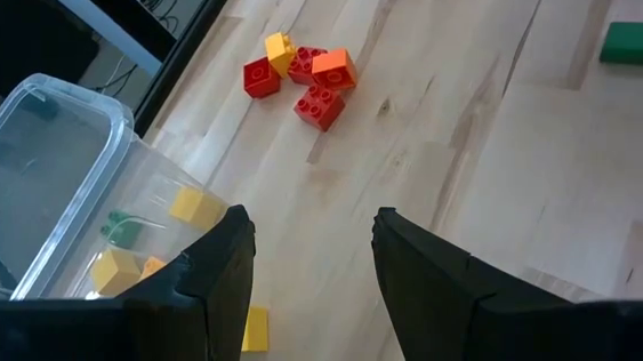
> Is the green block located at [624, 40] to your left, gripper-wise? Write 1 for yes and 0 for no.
0
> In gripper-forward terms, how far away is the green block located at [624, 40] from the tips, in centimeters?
16.2 cm more.
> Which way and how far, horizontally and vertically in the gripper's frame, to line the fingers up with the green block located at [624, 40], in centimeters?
The sideways and vertical offset from the gripper's axis to the green block located at [624, 40] is 21.9 cm to the right and 4.6 cm up.
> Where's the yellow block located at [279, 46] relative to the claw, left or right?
Left.
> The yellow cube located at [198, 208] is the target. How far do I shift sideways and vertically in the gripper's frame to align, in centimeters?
Aligning the claw with the yellow cube located at [198, 208] in the gripper's own frame takes 8.4 cm to the left and 9.8 cm down.
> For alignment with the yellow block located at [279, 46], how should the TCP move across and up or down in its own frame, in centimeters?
Go 1.3 cm to the left and 3.5 cm up.
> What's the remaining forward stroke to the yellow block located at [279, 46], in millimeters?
The yellow block located at [279, 46]: 287 mm.
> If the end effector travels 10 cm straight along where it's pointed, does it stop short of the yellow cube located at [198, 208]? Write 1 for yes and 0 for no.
1
